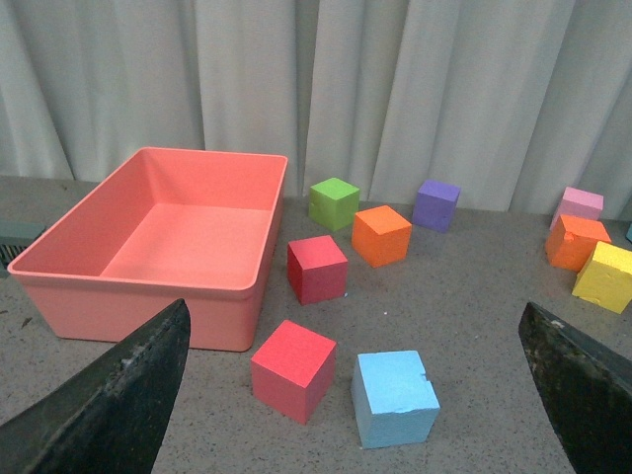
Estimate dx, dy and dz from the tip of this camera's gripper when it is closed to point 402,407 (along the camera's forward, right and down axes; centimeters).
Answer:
(22.3, 6.2, 11.8)

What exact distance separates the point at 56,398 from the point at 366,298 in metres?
0.473

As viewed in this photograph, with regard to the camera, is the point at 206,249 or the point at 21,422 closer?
the point at 21,422

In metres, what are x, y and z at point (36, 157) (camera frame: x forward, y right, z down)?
(0.745, -0.532, -0.163)

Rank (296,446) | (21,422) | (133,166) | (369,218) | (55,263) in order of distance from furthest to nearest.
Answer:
(133,166) → (369,218) → (55,263) → (296,446) → (21,422)

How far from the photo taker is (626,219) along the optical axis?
2.417ft

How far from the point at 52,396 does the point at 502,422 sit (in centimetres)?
41.8

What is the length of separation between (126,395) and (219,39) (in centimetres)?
65.5

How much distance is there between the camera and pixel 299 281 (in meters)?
0.490

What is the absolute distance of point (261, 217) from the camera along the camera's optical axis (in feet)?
2.204

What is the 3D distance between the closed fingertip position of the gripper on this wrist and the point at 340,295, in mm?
421

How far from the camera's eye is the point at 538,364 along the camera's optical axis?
0.300ft

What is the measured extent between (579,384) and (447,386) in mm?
366

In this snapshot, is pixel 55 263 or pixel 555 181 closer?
pixel 55 263

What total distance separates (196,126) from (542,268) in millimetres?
627

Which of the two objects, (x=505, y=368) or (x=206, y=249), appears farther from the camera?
(x=206, y=249)

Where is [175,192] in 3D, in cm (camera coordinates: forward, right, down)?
(68.3, -24.3, -8.8)

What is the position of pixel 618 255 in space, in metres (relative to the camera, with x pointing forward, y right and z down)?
(0.516, 0.402, 0.016)

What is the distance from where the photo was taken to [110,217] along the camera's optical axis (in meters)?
0.546

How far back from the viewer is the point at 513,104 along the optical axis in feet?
2.055

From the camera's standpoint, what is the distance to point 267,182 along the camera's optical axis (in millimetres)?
666

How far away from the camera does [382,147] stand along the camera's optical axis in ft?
2.241

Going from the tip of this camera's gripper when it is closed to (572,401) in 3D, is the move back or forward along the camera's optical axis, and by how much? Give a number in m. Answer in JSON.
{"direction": "back", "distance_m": 0.020}

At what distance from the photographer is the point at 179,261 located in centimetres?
56.1

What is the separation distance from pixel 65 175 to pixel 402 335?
71.3cm

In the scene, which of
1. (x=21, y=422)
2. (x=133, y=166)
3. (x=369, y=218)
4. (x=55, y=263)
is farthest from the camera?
(x=133, y=166)

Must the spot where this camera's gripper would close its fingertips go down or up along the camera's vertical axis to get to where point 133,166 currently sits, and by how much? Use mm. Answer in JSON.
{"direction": "up", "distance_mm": 138}
